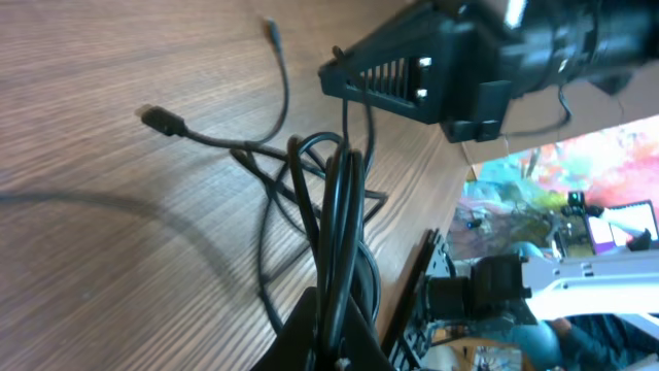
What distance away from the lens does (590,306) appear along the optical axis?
35.9 cm

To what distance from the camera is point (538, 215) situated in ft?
7.640

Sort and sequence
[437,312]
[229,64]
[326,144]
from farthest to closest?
[437,312] → [326,144] → [229,64]

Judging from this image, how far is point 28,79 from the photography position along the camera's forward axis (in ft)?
0.669

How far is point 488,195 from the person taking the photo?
7.982ft

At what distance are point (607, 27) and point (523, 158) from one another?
7.609 ft

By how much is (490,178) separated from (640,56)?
237.6 centimetres

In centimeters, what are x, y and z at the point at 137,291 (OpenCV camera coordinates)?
(-13.2, 7.1, 22.6)

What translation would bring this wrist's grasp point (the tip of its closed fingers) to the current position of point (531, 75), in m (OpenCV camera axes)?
(0.116, -0.097, 0.093)

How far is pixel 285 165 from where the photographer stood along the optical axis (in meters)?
0.362

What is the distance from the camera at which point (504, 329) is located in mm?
411

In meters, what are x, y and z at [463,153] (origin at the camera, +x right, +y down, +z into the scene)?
(0.361, -0.091, 0.900)

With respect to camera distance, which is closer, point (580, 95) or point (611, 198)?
point (580, 95)

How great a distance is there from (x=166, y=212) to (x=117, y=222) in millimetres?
34

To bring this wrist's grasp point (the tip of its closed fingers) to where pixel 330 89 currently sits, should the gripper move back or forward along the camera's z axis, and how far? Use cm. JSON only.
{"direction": "forward", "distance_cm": 11.5}

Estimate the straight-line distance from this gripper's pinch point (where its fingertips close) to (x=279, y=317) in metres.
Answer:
0.242

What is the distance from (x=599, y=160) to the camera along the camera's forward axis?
2004mm

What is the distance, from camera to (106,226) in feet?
0.722

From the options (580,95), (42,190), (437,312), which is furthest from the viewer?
(580,95)

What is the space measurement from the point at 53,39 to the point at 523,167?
8.204 ft

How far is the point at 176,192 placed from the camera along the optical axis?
0.262 metres

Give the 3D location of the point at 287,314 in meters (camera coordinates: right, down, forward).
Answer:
(-0.041, 0.124, 0.323)

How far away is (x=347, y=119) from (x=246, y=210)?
0.230 meters

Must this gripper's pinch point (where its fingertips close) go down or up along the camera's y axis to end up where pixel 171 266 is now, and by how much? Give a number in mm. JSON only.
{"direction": "down", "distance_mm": 26}

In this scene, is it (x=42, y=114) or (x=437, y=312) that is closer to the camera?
(x=42, y=114)

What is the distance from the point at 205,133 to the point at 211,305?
0.476 ft

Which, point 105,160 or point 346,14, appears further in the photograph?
point 346,14
